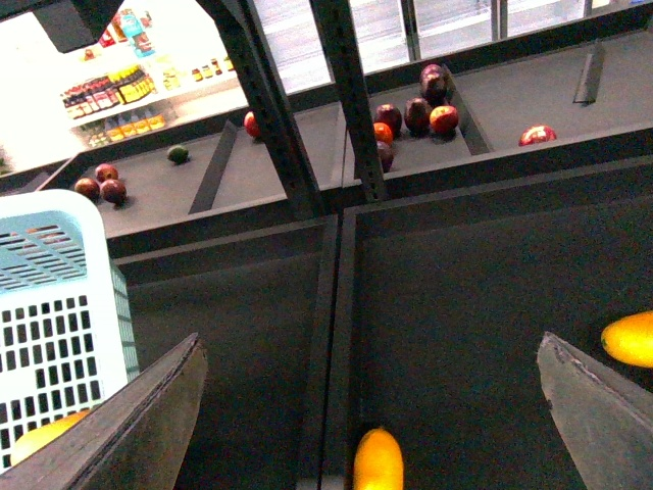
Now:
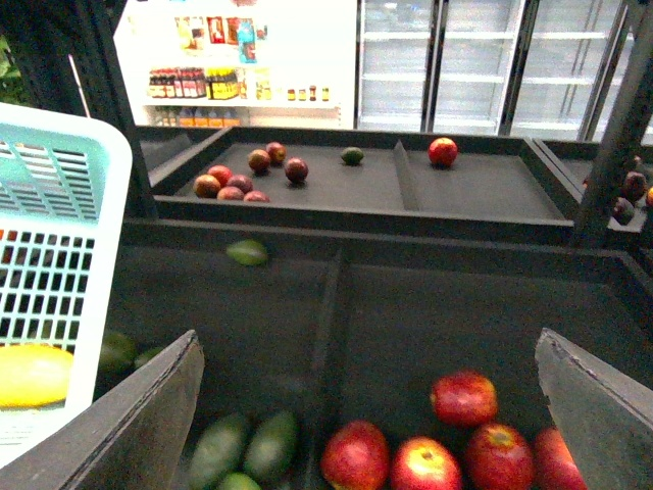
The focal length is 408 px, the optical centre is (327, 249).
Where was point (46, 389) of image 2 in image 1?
hidden
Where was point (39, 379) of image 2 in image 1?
hidden
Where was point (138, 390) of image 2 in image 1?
on the gripper
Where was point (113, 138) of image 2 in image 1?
[76, 202]
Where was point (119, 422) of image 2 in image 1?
on the gripper
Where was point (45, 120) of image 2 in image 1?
[2, 208]
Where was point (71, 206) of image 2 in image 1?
[72, 269]
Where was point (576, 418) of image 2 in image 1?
on the gripper
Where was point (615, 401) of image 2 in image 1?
on the gripper
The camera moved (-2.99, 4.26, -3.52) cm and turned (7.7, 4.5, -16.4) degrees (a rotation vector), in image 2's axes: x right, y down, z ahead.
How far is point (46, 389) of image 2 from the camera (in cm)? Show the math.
Same point in image 1: hidden, so can't triangulate
Depth ≈ 38.4 cm
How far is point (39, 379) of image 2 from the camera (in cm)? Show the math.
Same point in image 1: hidden, so can't triangulate
Depth ≈ 38.2 cm
